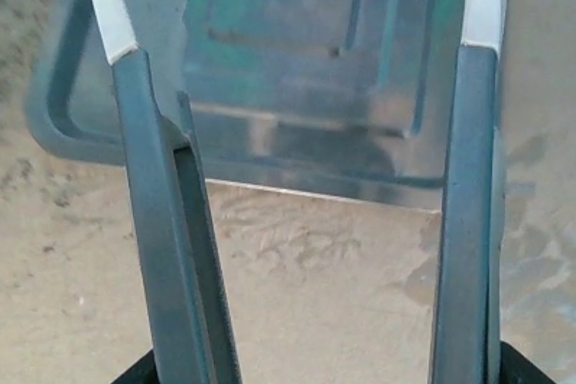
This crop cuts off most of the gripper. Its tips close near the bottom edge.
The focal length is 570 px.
### left or right of the gripper, the tray near <295, 10>?
Confirmed: left.

### How much approach distance remains between the fingertips and the tray near <295, 10>?
Roughly 27 cm ahead of the tips.

